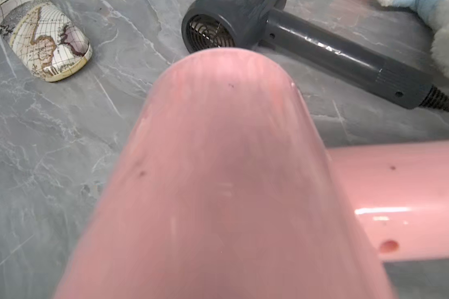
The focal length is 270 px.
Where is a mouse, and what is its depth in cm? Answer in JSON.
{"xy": [38, 33], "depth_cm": 26.8}
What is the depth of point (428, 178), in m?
0.10
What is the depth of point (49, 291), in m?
0.17
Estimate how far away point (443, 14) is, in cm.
29.3
